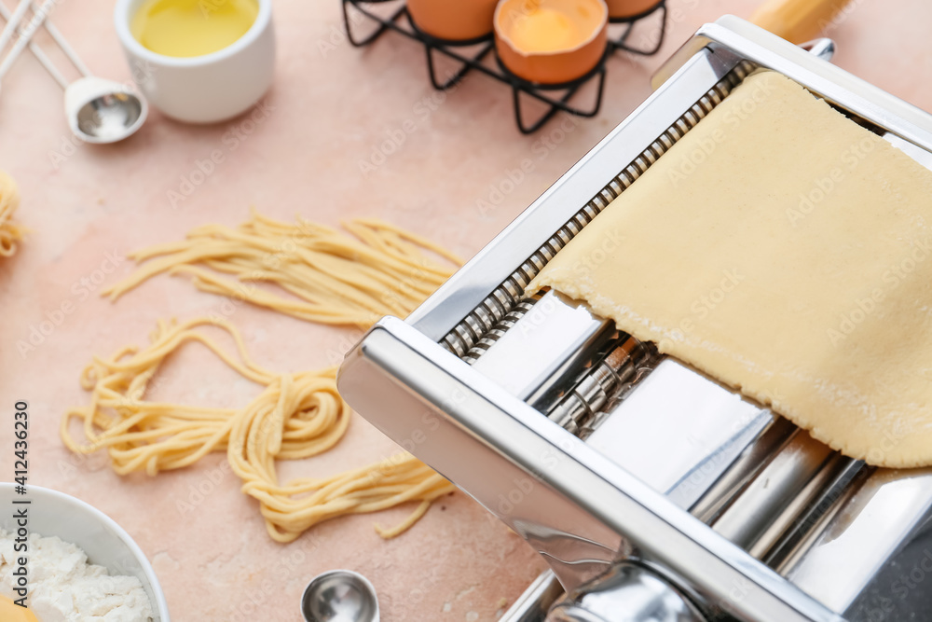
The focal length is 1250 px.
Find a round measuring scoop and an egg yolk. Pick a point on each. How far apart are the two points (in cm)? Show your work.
Round measuring scoop: pixel (102, 109), depth ≈ 58.6 cm
Egg yolk: pixel (545, 31), depth ≈ 54.3 cm
Difference across the image ≈ 20.6 cm
Depth difference = 58.6 − 54.3 = 4.3 cm
Total distance = √(difference across the image² + depth difference²) = √(20.6² + 4.3²) = 21.0 cm
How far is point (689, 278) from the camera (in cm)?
36.9
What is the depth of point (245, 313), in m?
0.537
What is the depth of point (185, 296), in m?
0.541
